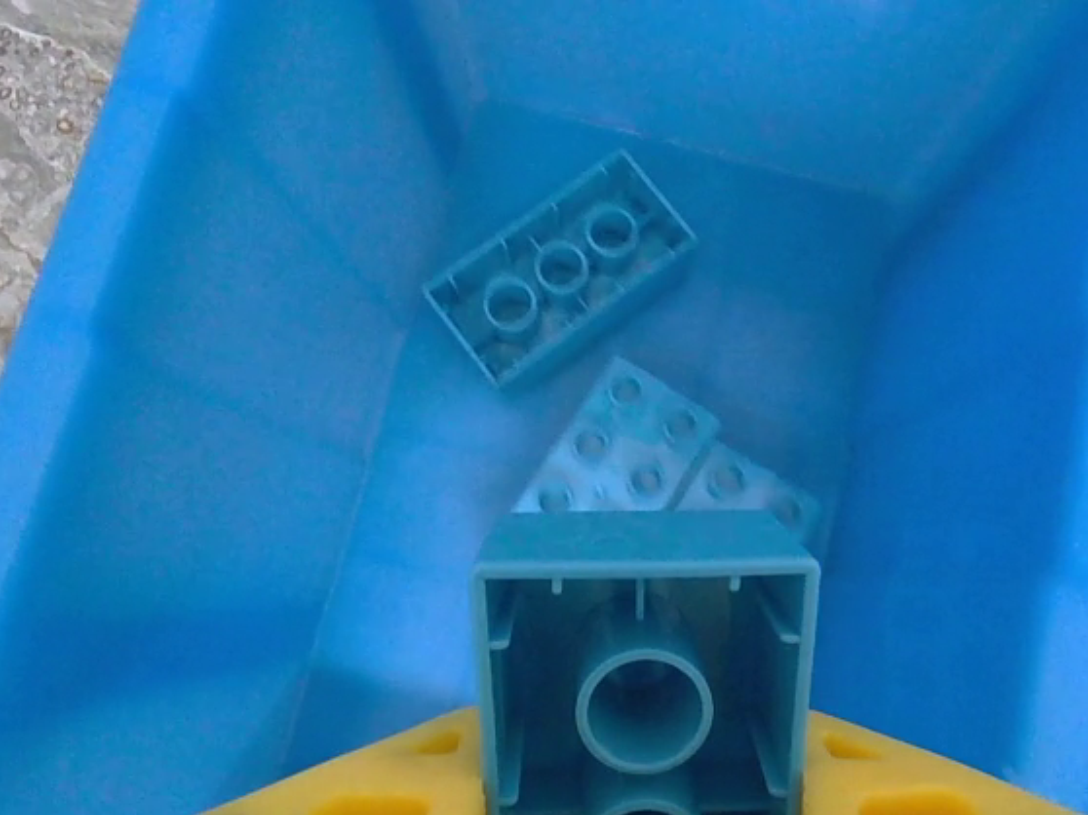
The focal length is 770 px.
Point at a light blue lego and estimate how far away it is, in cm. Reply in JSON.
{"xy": [605, 244], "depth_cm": 20.3}
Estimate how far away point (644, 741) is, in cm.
7.4
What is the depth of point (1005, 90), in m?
0.157
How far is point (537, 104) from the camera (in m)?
0.216
